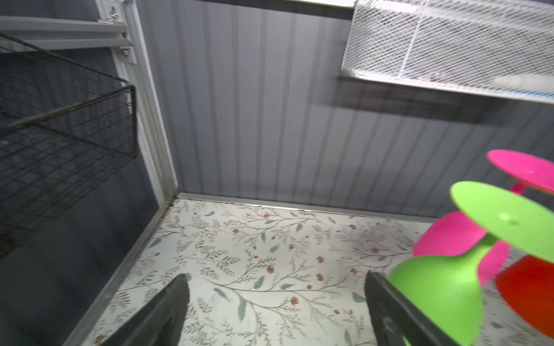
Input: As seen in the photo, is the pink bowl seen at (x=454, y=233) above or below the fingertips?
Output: Above.
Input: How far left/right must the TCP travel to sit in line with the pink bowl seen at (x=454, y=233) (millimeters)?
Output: 230 mm to the right.
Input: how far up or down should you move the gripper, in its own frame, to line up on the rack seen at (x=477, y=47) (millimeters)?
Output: 117 mm up.
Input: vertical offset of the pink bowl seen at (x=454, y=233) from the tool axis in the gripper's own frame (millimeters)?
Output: 88 mm down.
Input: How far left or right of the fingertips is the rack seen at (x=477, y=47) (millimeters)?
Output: 319 mm to the right.
